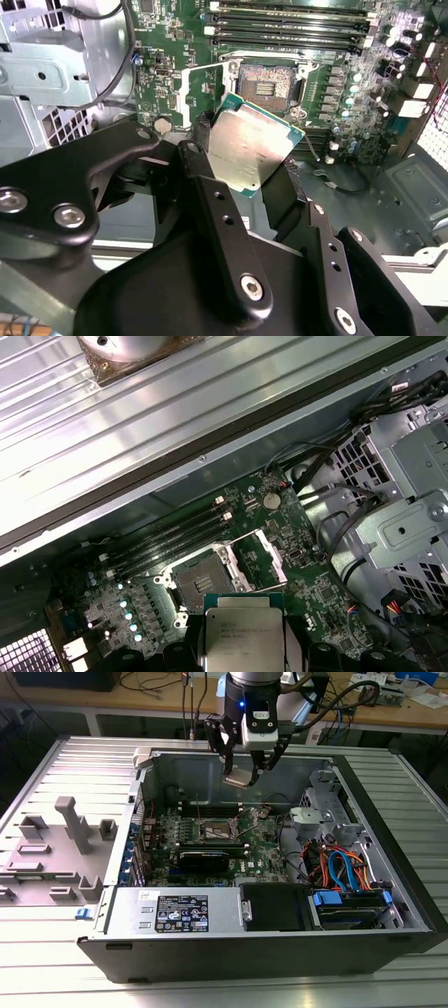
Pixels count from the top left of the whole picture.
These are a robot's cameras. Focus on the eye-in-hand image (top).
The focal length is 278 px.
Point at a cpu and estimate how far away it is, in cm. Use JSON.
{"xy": [252, 143], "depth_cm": 14.4}
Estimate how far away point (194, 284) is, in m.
0.065
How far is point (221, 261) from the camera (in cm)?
6.5
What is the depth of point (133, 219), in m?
0.253
